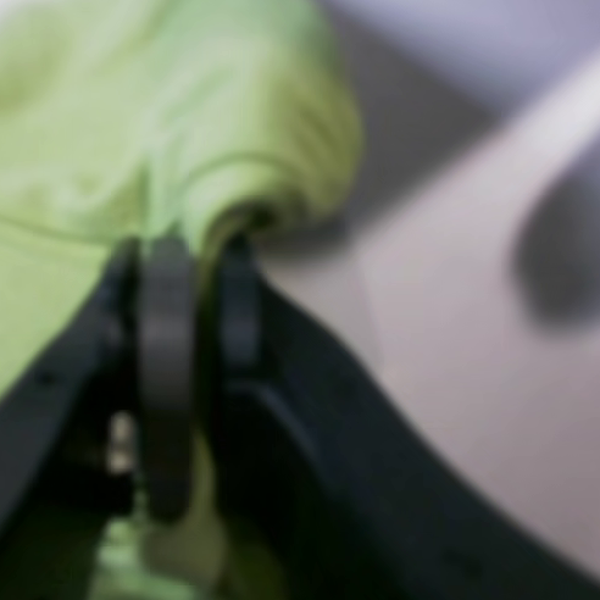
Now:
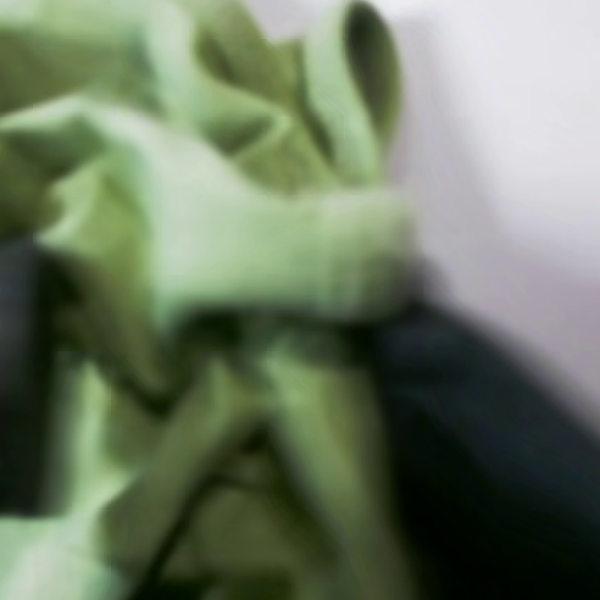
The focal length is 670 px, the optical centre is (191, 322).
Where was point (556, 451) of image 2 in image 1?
on the gripper
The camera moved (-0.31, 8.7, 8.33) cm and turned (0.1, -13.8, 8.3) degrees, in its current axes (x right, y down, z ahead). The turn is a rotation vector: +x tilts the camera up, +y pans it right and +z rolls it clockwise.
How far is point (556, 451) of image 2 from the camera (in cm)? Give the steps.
In image 1: it moves with the camera, so can't triangulate
Estimated depth: about 6.4 cm
